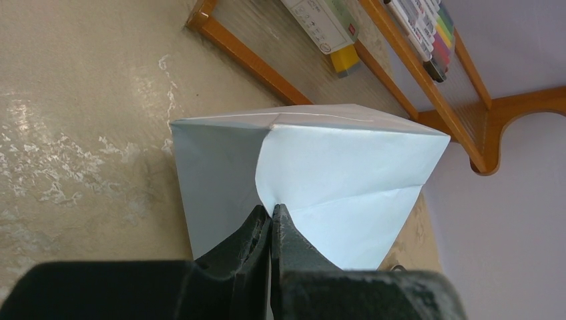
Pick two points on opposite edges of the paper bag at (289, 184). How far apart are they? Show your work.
Real size: about 20.0 cm
Edges: (179, 182), (419, 188)
Size in pixels = sqrt((419 - 179)^2 + (188 - 182)^2) = 240 px
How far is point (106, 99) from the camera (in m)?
0.255
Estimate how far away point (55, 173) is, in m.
0.228
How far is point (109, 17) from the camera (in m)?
0.260
